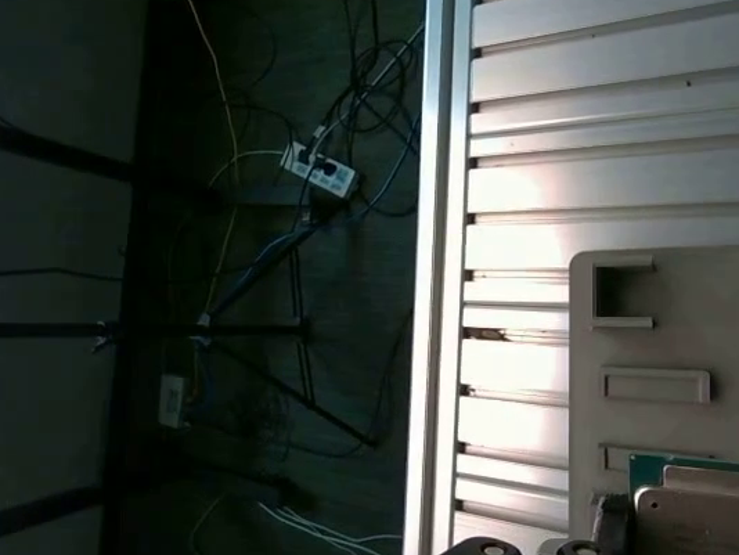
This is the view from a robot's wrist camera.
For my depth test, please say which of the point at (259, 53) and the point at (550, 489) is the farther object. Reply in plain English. Farther: the point at (259, 53)
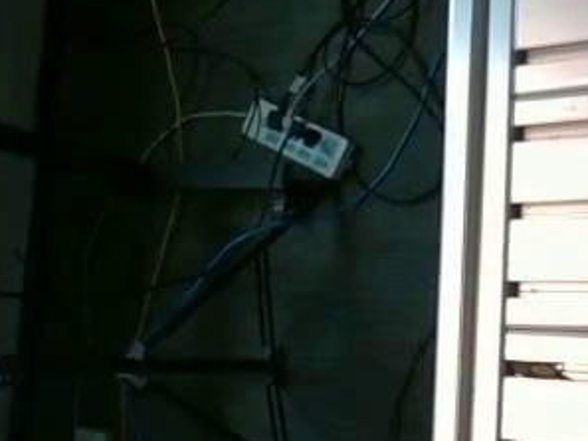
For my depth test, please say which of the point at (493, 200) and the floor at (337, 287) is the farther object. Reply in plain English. Farther: the floor at (337, 287)
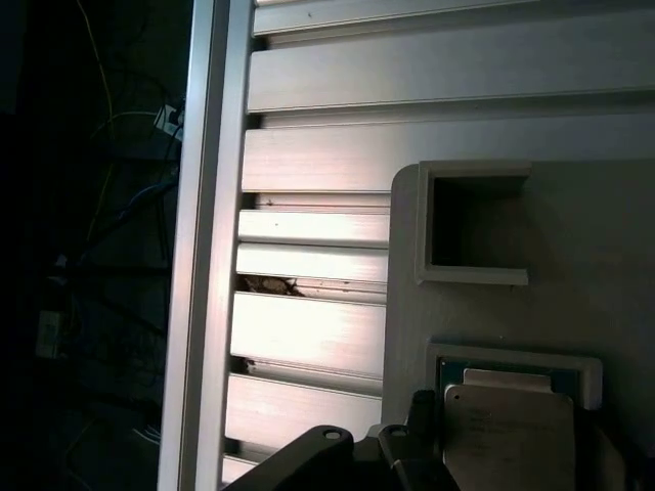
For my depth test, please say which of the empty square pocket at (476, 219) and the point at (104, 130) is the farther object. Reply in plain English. Farther: the point at (104, 130)
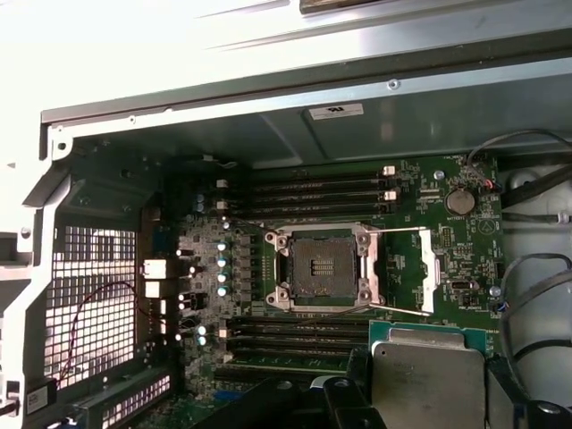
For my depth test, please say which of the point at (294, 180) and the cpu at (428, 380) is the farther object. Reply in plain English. Farther: the point at (294, 180)
